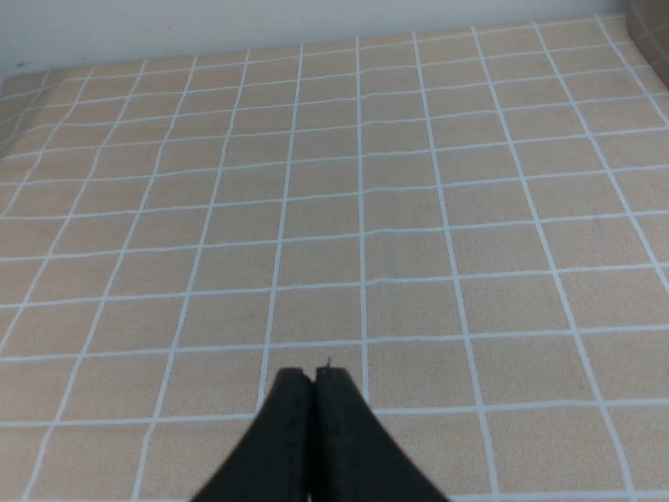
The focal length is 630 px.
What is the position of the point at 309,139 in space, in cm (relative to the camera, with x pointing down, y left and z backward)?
(-7.2, 1.6, -40.4)

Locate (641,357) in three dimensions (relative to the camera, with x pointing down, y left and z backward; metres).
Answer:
(0.042, -0.122, -0.259)

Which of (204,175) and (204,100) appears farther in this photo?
(204,100)

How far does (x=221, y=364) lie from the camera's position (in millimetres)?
276

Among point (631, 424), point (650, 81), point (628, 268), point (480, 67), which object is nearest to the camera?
point (631, 424)

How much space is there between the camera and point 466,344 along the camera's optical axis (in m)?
0.271

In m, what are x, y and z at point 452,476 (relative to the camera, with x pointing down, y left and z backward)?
(0.081, -0.042, -0.228)

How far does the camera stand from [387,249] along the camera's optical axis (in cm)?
32.1

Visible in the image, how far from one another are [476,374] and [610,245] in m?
0.103

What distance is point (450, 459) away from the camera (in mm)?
233

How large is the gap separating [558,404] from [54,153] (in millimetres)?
350

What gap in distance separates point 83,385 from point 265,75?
0.282m

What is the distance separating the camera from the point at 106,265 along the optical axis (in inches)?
13.07

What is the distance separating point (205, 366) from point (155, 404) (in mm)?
27

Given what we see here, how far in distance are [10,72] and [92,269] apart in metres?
0.296

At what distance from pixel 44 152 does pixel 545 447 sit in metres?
0.361

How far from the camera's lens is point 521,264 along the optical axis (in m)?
0.304

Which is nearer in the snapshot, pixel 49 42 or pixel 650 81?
pixel 650 81

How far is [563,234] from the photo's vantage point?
1.041 feet

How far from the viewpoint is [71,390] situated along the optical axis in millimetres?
271

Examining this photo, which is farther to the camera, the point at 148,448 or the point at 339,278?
the point at 339,278

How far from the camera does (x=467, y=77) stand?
443 millimetres

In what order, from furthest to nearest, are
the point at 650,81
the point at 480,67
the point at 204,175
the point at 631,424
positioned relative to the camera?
1. the point at 480,67
2. the point at 650,81
3. the point at 204,175
4. the point at 631,424
